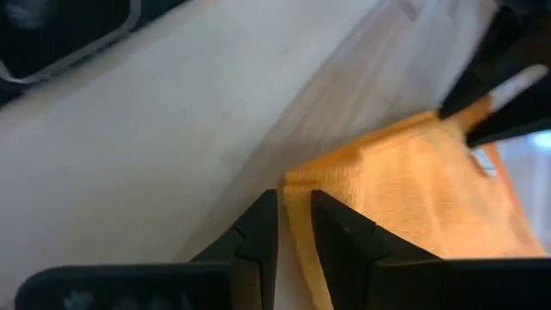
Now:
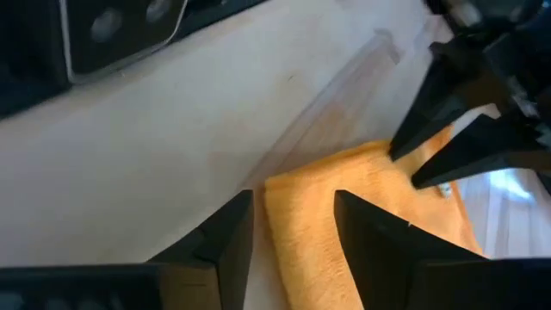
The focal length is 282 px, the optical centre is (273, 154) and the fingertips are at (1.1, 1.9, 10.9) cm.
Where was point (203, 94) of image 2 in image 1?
[183, 82]
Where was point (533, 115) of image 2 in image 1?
out of view
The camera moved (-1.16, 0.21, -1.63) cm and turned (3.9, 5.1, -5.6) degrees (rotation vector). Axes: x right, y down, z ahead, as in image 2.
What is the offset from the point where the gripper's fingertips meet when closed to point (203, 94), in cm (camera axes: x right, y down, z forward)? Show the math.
Match in image 1: (183, 82)
Lens distortion: small
Without the rotation = (183, 82) rotated by (-3.9, -5.1, 5.6) degrees = (163, 90)
Disparity in x = 163 - 203 = -40 px
Pixels from centre = 163 - 273 = -110 px
Depth = (focal length * move right - pixels from centre * move ahead) / disparity = (282 * (-1.16) - (-110) * (-1.63)) / (-40) = (-327.12 - 179.3) / (-40) = -506.42 / (-40) = 12.7 cm
Right of the camera = (x - centre x) * depth / focal length = (203 - 273) * 12.7 / 282 = -3.2 cm
Down from the camera = (y - centre y) * depth / focal length = (94 - 154) * 12.7 / 282 = -2.7 cm
Offset = (right, down, depth) - fingertips = (-3.2, -2.7, 12.7) - (1.1, 1.9, 10.9) = (-4.3, -4.6, 1.8) cm
Is that point where the fingertips would close? no
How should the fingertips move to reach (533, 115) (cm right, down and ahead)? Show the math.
Match in image 1: out of view, so can't triangulate
Depth ~ 16.3 cm
Right of the camera ~ 15.2 cm
Down from the camera ~ -2.3 cm
Offset = (right, down, depth) - fingertips = (15.2, -2.3, 16.3) - (1.1, 1.9, 10.9) = (14.1, -4.2, 5.4) cm
Is that point where the fingertips would close? no
